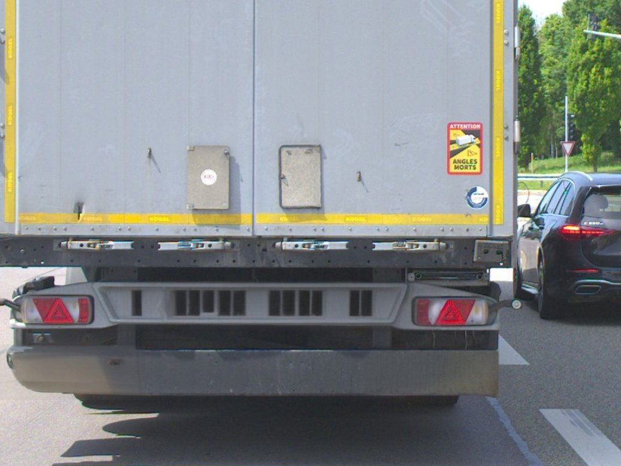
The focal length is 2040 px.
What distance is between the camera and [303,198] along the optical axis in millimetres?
9879

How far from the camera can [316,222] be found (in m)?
9.67

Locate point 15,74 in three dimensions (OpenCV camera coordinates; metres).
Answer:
(-1.41, -0.75, 9.73)

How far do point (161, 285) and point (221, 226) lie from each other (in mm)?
1726

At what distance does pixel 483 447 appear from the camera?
10051mm

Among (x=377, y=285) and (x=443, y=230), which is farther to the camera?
(x=377, y=285)

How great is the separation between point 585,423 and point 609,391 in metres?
1.85

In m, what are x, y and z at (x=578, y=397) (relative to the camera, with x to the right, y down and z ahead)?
(1.77, 1.08, 13.54)

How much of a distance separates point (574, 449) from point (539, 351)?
5.73m

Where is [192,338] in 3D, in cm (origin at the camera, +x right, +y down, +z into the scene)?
(-60, 53, 1038)

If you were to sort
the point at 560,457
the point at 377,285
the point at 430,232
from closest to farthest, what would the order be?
the point at 430,232 → the point at 560,457 → the point at 377,285

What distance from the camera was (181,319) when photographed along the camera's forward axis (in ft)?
32.6

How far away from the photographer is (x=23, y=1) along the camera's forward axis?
9.63 metres

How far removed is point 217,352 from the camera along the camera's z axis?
1082 centimetres

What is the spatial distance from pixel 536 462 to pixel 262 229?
75.5 inches

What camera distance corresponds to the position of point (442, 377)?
32.1 ft

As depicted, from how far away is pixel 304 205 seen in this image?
986cm

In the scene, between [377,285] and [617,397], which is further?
[617,397]

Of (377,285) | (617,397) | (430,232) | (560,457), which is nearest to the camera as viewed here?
(430,232)

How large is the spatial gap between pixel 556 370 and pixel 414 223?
589 cm

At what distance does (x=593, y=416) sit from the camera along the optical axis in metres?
12.5

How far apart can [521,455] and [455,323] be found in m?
1.17

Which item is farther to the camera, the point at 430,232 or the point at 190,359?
the point at 190,359
